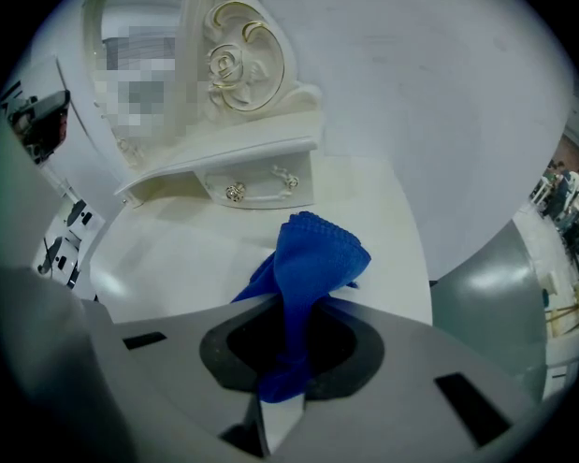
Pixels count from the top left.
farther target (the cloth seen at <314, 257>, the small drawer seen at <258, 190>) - the small drawer
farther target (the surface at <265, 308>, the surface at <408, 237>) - the surface at <408, 237>
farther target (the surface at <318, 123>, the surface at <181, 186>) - the surface at <181, 186>
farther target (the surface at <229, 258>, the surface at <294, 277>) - the surface at <229, 258>
